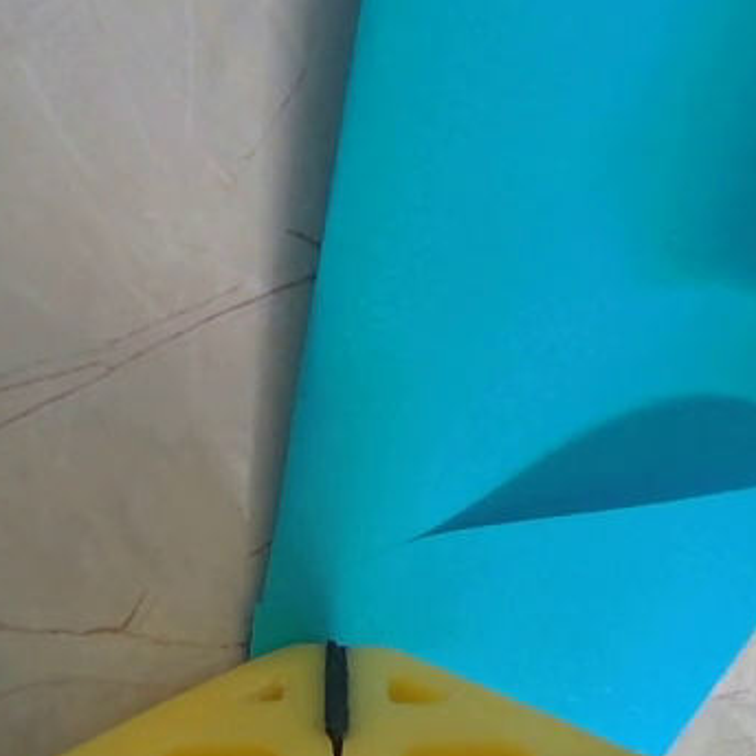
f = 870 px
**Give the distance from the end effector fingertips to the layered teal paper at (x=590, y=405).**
That's about 0.05 m.

